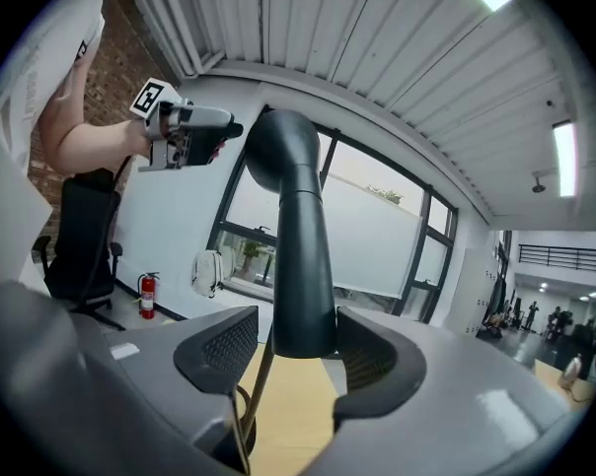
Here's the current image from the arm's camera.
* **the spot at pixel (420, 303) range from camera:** 208.1cm
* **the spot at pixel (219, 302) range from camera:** 124.6cm
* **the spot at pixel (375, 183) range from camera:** 177.3cm
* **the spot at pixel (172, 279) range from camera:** 116.0cm
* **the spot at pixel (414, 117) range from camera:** 115.9cm
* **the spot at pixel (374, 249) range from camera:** 177.7cm
